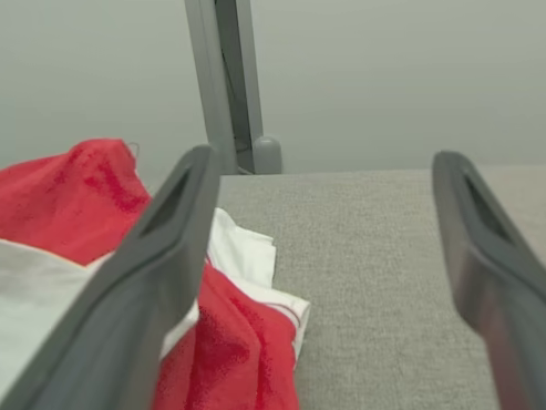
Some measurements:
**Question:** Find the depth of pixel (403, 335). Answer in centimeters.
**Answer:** 25.7 cm.

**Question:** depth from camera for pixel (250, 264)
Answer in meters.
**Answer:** 0.310 m.

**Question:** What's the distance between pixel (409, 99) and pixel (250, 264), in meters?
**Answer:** 0.500 m.

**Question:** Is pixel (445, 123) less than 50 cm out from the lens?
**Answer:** Nope.

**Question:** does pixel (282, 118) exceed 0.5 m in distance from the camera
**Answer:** Yep.

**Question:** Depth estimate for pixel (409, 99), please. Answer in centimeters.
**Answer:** 73.1 cm.

